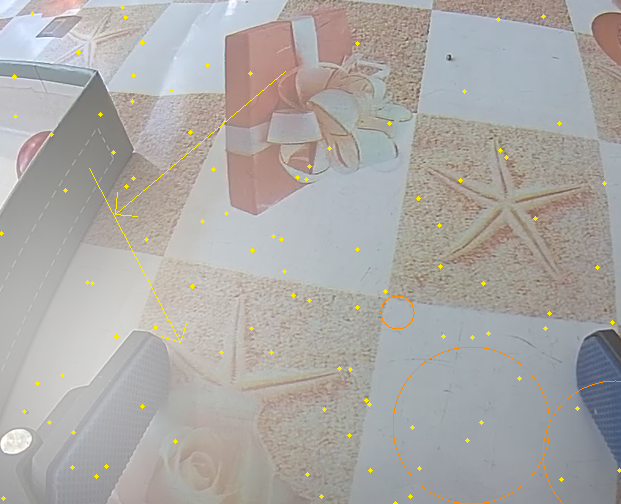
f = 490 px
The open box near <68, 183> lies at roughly 5.1 inches from the camera.
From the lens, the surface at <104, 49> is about 7.7 inches away.
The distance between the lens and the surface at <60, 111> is 5.9 inches.
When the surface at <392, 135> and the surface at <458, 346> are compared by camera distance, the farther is the surface at <392, 135>.
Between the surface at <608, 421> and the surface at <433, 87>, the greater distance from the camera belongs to the surface at <433, 87>.
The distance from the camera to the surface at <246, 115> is 6.2 inches.
